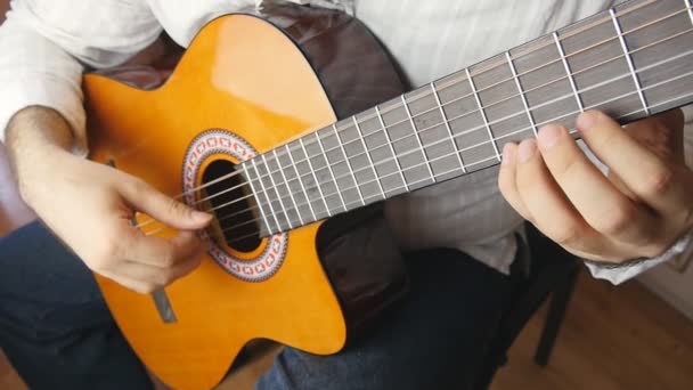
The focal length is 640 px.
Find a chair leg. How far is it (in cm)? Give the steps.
Position in the image: (555, 318)
Edge pixels: (538, 364), (576, 266)
Apparent size = √((576 − 538)² + (364 − 266)²) = 105 px
Physical size ≈ 16.0 cm
Depth = focal length × physical size ÷ apparent size = 640 × 16.0 ÷ 105 = 97.5 cm
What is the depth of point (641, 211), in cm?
45.9
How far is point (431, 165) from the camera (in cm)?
51.1
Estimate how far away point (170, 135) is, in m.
0.713
